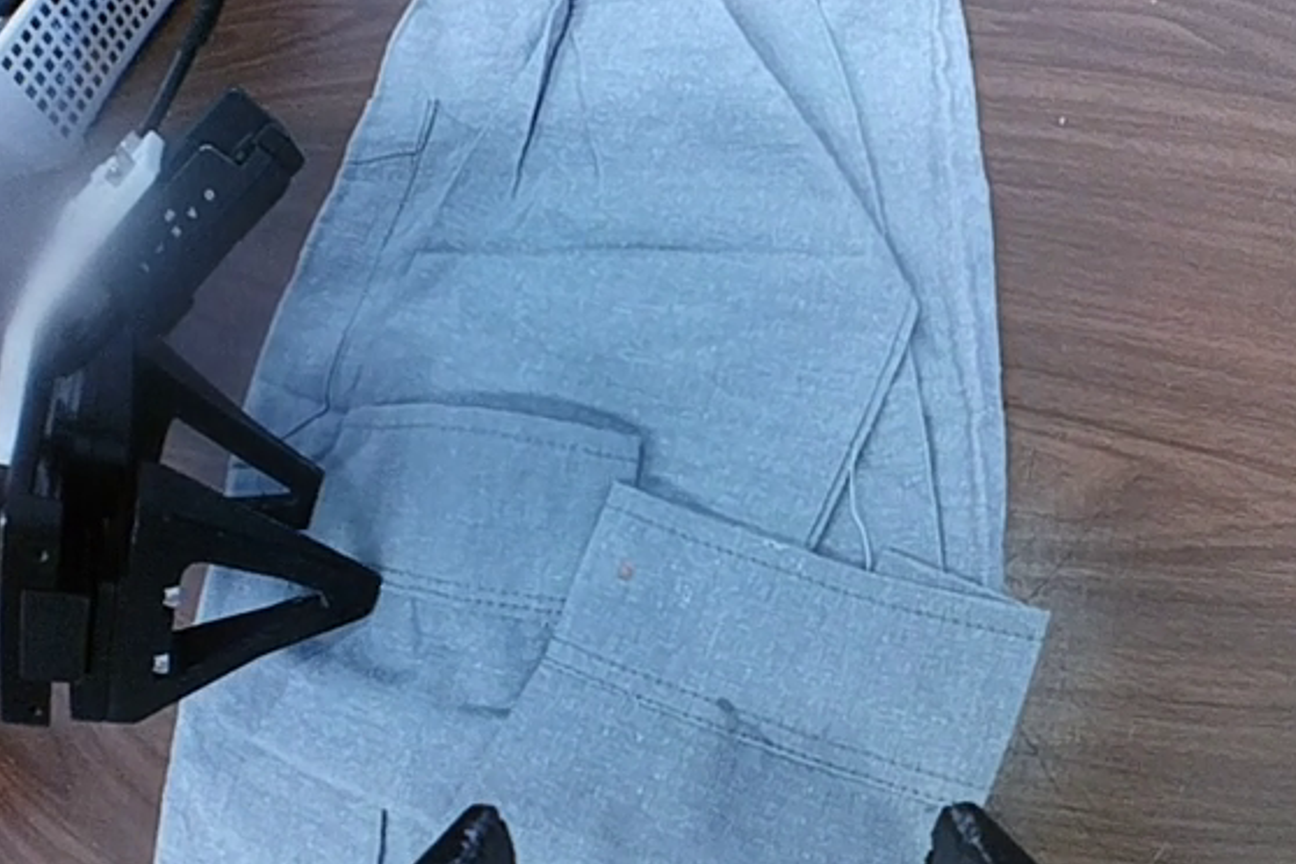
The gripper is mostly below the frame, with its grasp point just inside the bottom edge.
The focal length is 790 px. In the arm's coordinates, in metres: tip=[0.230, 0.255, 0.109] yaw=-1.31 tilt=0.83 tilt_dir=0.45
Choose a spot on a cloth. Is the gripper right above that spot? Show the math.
Cloth: pixel (632, 361)
Spot straight below the gripper: (798, 804)
Gap right in the image: about -0.041 m
Gap up in the image: about 0.121 m
Image right, in the arm's axes = (cos(yaw), sin(yaw)) = (cos(-1.31), sin(-1.31)) = (0.258, -0.966)
Image up, in the arm's axes = (-sin(yaw), cos(yaw)) = (0.966, 0.258)
Move = gap right * image right + gap up * image up = -0.041 * (0.258, -0.966) + 0.121 * (0.966, 0.258) = (0.106, 0.071) m
Target = tip + move = (0.230, 0.255) + (0.106, 0.071) = (0.336, 0.326) m
Length of the move = sqrt(0.106^2 + 0.071^2) = 0.128 m
Lined up (within 0.02 m)? 0.128 >= 0.02, so no
